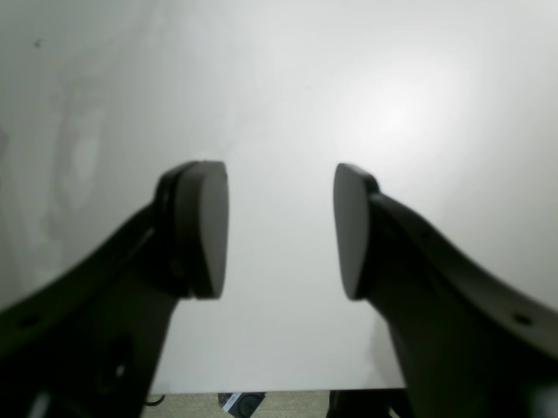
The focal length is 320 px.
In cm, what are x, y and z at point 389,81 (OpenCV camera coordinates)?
(11.6, -13.4, 33.4)

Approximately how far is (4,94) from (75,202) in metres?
0.097

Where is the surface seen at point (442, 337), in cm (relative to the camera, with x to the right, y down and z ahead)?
(3.2, 2.6, 6.3)

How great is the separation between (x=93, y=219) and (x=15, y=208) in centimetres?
5.3

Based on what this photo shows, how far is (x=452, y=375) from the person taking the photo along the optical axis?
0.198 ft

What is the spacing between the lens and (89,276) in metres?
0.066

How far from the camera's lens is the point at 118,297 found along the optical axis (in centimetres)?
6.7

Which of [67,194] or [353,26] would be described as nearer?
[67,194]

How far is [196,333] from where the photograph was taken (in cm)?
25.9

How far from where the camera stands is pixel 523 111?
37.5cm

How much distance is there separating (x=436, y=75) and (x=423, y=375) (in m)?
0.364

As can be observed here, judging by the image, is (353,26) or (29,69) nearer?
(29,69)

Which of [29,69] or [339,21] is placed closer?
[29,69]

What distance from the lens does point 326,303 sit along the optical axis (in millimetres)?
291

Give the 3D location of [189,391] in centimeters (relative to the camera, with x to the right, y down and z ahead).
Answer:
(-7.1, 14.5, 25.3)

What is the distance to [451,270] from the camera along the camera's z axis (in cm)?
6.4

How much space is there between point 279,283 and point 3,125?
0.814 ft

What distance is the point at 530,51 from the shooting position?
385 mm

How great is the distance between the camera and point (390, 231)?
8.1 centimetres

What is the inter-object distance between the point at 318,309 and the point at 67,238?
0.213 metres

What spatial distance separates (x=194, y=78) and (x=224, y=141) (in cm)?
6.2
